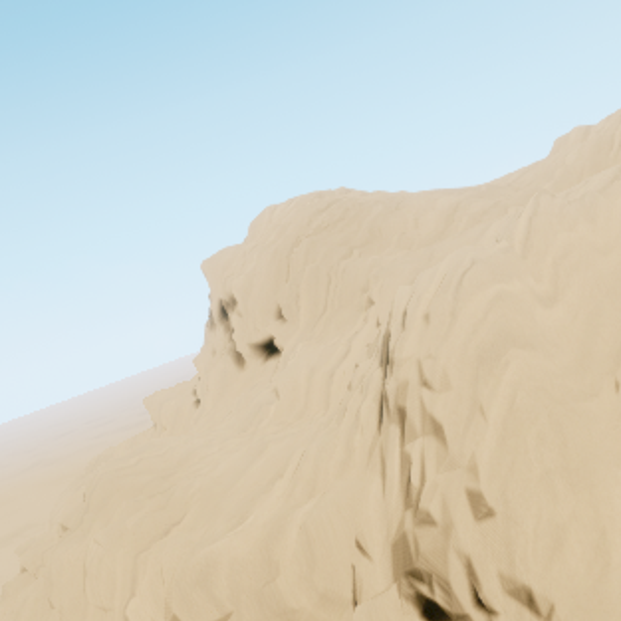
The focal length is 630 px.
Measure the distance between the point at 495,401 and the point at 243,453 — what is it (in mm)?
8445

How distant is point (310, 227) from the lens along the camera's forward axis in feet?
90.0

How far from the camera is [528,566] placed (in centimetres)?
1070

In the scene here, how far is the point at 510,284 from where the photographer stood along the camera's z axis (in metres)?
14.6

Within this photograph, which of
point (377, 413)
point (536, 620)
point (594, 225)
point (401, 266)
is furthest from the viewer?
point (401, 266)

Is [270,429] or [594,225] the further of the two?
[270,429]

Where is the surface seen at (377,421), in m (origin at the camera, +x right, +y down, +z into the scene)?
(1.68, 2.83, 15.59)

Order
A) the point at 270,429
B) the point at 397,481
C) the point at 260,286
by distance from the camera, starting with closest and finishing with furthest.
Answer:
the point at 397,481 < the point at 270,429 < the point at 260,286

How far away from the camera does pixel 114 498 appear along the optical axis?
57.9 feet

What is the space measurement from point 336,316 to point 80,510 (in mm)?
10494

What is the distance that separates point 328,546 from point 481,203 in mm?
14151

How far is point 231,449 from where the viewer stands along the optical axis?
1904cm

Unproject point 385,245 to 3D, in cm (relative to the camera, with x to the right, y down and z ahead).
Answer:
(273, -216, 2394)

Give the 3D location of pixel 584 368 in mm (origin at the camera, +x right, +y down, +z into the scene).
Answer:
(6237, 1380, 14416)

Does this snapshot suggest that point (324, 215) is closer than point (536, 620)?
No

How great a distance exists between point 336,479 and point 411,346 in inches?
157

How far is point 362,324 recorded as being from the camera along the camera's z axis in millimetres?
21006

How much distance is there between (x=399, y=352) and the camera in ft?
49.3

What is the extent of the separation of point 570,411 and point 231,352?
17.3m

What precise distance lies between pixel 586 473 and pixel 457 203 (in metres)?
14.3

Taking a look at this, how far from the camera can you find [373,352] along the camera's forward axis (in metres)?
17.9

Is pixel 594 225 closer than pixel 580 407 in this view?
No

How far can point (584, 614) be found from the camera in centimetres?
1013
